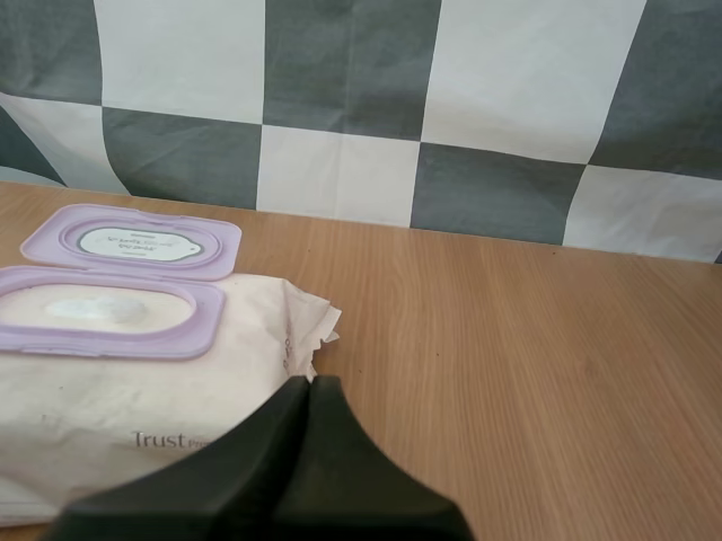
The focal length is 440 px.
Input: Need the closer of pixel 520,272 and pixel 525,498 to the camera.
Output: Pixel 525,498, by the look of it.
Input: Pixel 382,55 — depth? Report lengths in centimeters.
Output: Estimated at 39.1 centimetres.
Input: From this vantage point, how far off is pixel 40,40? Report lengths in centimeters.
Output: 40.3 centimetres.
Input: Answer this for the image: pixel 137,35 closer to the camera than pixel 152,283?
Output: No.
